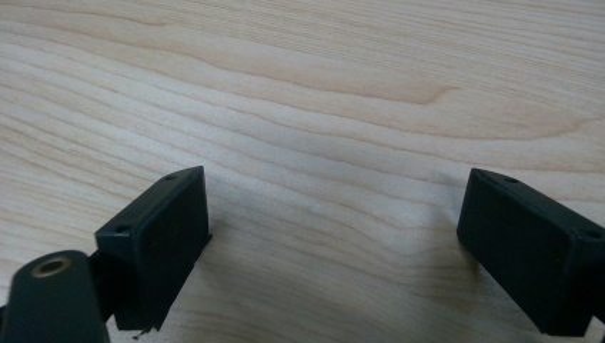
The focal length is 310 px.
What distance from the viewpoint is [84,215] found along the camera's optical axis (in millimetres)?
104

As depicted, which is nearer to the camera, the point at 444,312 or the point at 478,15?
the point at 444,312

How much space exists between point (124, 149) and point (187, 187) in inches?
2.18

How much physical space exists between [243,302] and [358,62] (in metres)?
0.106

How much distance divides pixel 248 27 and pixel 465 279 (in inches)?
5.36

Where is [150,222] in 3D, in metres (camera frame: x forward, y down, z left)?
(0.062, 0.010, 0.030)

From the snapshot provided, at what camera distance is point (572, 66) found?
134mm

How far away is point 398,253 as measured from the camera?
0.097 m

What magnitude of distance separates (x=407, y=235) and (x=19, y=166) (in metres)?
0.140

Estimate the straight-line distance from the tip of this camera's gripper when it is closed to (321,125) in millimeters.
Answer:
26

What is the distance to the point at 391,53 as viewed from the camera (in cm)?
13.8

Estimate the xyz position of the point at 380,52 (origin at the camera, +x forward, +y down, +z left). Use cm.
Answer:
(13.8, -5.3, -3.5)

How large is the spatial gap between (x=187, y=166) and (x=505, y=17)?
0.530ft

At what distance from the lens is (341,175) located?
0.110 m

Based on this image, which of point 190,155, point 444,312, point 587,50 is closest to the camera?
point 444,312

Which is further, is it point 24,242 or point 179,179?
point 24,242

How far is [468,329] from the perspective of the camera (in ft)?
0.287

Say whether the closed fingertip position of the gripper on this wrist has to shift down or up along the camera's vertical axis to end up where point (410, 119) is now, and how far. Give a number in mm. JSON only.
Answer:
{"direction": "up", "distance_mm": 27}

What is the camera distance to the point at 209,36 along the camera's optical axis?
14.4cm

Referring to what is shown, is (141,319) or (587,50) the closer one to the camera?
(141,319)

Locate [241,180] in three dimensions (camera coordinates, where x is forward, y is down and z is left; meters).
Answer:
(0.110, 0.003, 0.021)

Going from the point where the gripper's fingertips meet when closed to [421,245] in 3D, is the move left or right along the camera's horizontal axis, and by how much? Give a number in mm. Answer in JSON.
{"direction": "right", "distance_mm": 29}

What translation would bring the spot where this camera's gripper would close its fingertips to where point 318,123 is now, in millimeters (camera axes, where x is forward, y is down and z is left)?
(8, -25, 2)

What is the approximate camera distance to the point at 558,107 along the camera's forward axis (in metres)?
0.124

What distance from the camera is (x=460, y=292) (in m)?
0.092

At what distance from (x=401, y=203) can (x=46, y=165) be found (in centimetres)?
12.8

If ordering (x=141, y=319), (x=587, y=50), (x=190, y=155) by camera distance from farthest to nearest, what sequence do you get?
(x=587, y=50) > (x=190, y=155) > (x=141, y=319)
